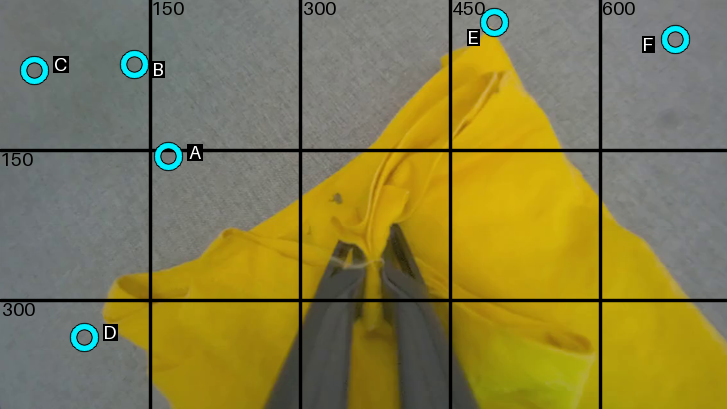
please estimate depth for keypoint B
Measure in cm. ~14.9 cm
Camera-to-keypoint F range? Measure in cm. ~14.4 cm
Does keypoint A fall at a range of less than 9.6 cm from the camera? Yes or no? no
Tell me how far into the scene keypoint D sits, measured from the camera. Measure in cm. ~12.4 cm
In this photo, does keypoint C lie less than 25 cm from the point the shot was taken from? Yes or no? yes
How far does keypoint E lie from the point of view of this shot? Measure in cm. ~14.6 cm
